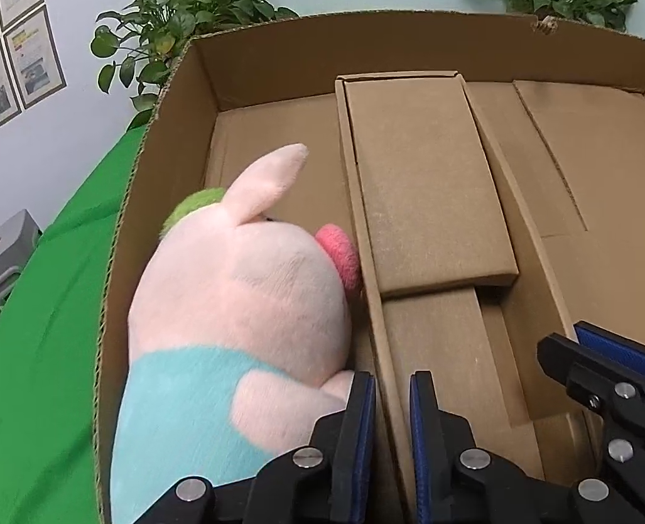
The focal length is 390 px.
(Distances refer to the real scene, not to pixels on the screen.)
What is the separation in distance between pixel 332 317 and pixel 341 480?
7.1 centimetres

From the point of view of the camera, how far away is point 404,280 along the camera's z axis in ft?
0.55

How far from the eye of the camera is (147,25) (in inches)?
29.26

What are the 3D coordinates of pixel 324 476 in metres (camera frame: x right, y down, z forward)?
(-0.001, 0.047, 0.077)

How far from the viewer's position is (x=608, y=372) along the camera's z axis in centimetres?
10.0

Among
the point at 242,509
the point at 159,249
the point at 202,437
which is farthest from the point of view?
the point at 159,249

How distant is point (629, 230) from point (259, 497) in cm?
28.2

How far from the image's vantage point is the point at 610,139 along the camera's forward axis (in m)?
0.25

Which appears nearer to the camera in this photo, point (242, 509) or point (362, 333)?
point (242, 509)

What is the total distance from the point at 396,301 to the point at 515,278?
59 mm

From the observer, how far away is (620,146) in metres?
0.25

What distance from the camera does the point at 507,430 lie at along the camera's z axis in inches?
5.58

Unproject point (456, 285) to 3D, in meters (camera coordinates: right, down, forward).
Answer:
(0.061, 0.011, 0.168)

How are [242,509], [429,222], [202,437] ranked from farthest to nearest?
[429,222] → [202,437] → [242,509]

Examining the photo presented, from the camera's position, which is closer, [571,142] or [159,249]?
[159,249]

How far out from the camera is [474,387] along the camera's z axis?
0.15 meters

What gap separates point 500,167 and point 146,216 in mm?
187

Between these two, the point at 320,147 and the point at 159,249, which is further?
the point at 320,147

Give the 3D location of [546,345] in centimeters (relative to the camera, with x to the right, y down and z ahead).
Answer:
(8.5, 3.2, 12.9)

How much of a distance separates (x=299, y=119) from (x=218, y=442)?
10.12 inches

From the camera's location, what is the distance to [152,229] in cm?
19.9

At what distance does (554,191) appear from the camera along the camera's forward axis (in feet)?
0.77

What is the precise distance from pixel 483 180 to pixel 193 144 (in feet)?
0.65
